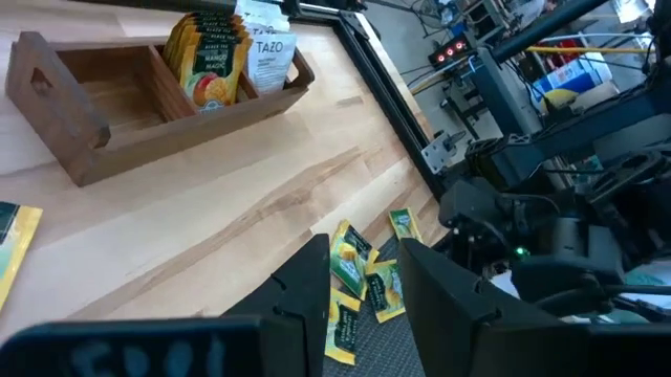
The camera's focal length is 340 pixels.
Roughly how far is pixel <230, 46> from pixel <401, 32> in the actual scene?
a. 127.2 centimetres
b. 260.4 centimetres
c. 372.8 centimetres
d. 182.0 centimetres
c

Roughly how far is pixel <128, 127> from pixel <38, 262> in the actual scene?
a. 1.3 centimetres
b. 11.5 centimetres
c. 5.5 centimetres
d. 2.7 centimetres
b

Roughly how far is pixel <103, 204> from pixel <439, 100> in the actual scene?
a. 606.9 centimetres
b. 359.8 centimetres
b

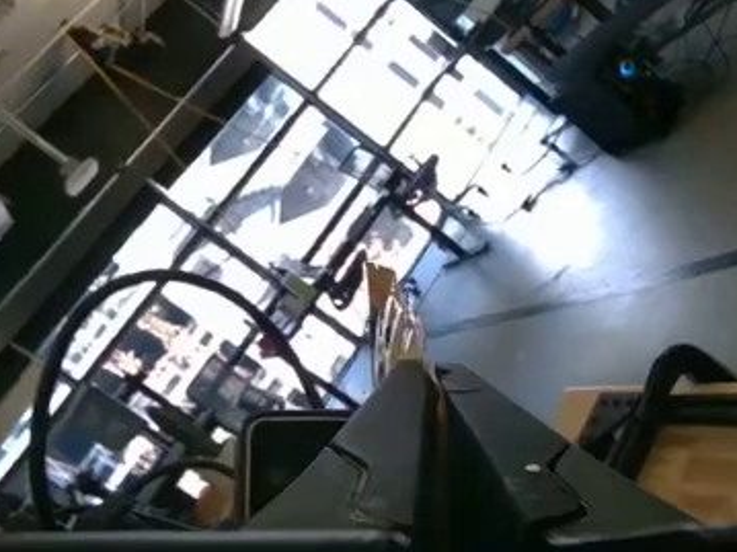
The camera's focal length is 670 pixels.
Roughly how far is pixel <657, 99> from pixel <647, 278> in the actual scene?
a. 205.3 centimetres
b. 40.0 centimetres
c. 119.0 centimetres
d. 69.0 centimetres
c

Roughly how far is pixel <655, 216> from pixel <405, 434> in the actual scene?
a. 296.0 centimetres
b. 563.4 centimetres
a

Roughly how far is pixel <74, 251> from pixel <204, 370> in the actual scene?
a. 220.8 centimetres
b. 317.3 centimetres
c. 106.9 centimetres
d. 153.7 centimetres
c

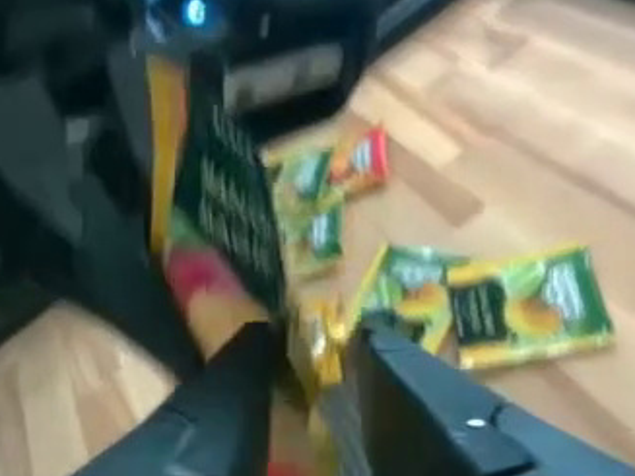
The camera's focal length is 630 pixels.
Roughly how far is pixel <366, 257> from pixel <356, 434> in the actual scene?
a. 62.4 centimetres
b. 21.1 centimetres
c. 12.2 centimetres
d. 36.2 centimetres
c

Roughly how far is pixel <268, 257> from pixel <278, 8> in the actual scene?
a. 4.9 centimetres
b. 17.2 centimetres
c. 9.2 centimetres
c

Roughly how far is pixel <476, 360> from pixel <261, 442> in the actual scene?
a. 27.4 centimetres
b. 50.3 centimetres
a

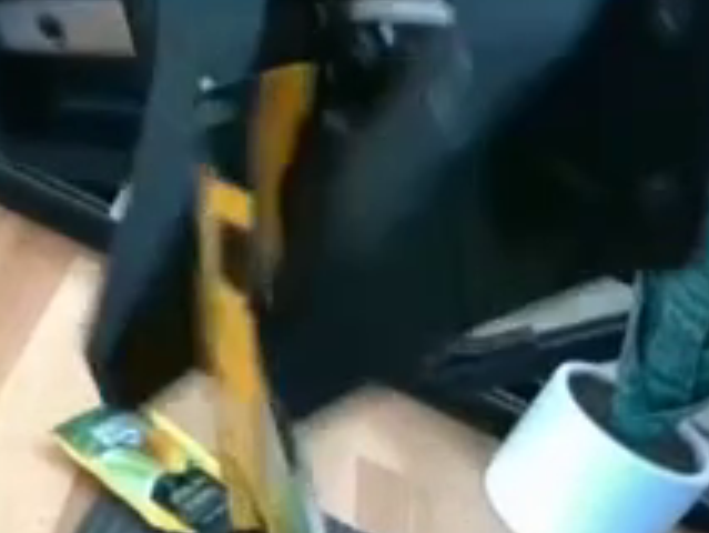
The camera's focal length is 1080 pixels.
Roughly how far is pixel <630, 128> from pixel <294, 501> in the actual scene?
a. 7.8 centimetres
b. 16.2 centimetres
a

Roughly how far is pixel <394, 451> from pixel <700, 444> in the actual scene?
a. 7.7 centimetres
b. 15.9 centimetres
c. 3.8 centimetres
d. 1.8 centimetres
b

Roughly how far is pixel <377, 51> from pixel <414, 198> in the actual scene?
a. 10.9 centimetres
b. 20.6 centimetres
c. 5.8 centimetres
c

